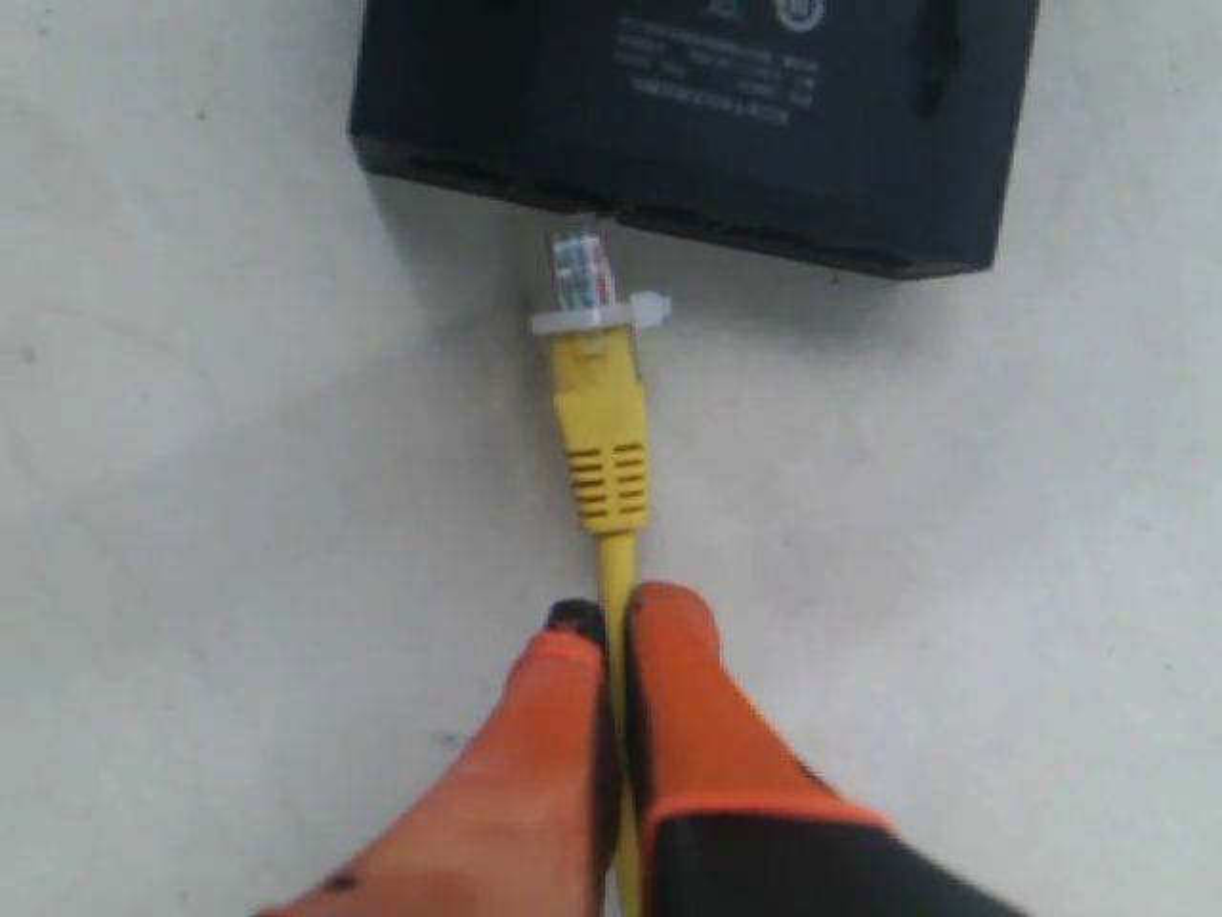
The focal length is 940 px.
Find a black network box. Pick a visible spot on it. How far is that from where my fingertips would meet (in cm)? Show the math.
Where the fingertips would meet: pixel (621, 684), depth ≈ 12.0 cm
Black network box: pixel (829, 132), depth ≈ 11.6 cm
Forward = object depth - fingertip depth = 11.6 - 12.0 = -0.4 cm
Right of the fingertips ≈ 2.6 cm
Down from the fingertips ≈ -6.9 cm
Distance = sqrt(forward^2 + right^2 + down^2) = sqrt((-0.4)^2 + 2.6^2 + (-6.9)^2) = 7.4 cm
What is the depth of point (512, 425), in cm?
13.6
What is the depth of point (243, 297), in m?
0.127
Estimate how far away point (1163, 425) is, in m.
0.158
